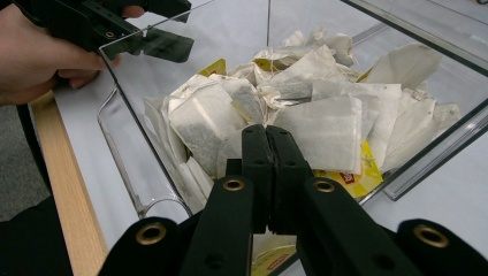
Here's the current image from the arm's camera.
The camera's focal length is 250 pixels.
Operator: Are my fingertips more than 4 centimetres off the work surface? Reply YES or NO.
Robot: YES.
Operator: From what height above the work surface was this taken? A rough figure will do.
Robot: The camera is at 18 centimetres.
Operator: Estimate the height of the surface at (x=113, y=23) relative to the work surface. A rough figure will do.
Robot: It's 8 centimetres up.
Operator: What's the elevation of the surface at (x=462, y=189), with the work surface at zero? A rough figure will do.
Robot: It's 0 centimetres up.
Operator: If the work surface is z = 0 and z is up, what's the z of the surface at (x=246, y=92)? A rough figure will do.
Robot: It's 6 centimetres up.
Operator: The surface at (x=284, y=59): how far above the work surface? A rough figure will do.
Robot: Its height is 6 centimetres.
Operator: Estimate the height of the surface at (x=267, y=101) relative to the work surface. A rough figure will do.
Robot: It's 6 centimetres up.
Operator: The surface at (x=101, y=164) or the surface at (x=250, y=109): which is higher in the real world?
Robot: The surface at (x=250, y=109) is higher.
